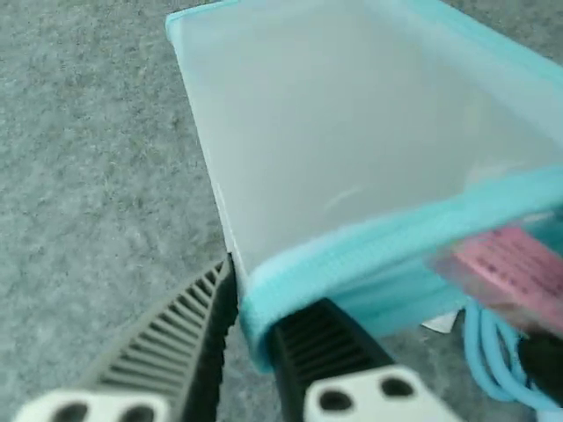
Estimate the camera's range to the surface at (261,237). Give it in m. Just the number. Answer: 0.150
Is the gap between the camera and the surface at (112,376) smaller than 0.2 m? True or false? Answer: True.
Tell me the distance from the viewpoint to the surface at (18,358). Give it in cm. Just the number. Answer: 16.0
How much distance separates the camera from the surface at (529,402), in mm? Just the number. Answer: 147
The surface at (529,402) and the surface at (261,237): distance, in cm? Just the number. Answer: 11.6
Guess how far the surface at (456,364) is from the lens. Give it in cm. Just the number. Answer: 15.8
